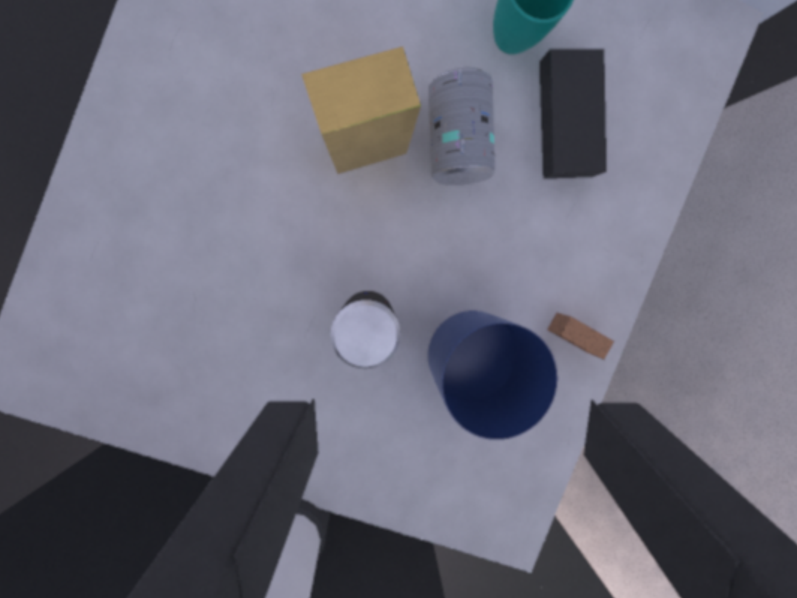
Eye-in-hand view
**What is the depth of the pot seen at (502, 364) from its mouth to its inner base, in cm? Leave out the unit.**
9.9

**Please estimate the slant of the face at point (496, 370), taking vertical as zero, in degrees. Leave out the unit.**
90

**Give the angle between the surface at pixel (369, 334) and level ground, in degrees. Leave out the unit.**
0

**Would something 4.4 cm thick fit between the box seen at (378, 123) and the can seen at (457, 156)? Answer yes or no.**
no

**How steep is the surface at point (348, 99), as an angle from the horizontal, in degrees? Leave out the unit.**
0

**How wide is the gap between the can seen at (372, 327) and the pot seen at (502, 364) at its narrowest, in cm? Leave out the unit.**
5.4

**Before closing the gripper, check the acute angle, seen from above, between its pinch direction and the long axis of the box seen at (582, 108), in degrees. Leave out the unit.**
86

